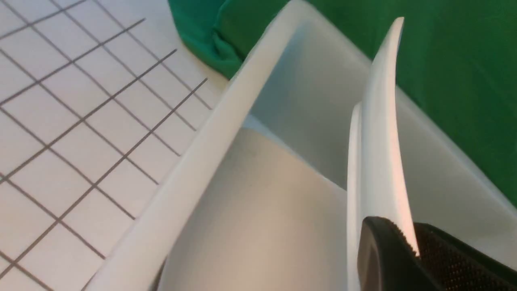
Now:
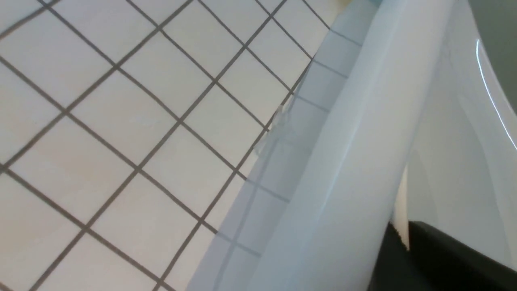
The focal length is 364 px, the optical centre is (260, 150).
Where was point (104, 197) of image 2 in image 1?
[27, 243]
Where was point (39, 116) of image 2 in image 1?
out of view
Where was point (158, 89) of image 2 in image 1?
[77, 164]
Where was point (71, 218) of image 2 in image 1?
[0, 258]
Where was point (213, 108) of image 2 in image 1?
[121, 177]
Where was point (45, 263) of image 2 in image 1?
out of view
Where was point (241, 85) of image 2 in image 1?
[145, 160]
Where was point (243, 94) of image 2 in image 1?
[146, 167]
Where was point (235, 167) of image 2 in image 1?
hidden
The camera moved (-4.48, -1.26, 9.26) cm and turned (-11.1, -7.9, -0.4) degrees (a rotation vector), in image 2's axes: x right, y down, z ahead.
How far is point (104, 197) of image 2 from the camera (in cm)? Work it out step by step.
Same point in image 1: (27, 243)
Lens distortion: small
With the camera's turn undone = (27, 243) rotated by (11.1, 7.9, 0.4) degrees = (97, 165)
Shift in y = 165 − 197 = -32 px
Pixels from centre = 165 − 150 = 15 px
Depth = (focal length × move down − pixels from centre × move ahead) / shift = (364 × (-1.26) − 15 × 9.26) / (-32) = (-458.64 − 138.9) / (-32) = -597.54 / (-32) = 18.7 cm
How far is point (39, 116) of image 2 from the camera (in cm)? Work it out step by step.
Same point in image 1: out of view, so can't triangulate
Estimated depth ≈ 18.4 cm
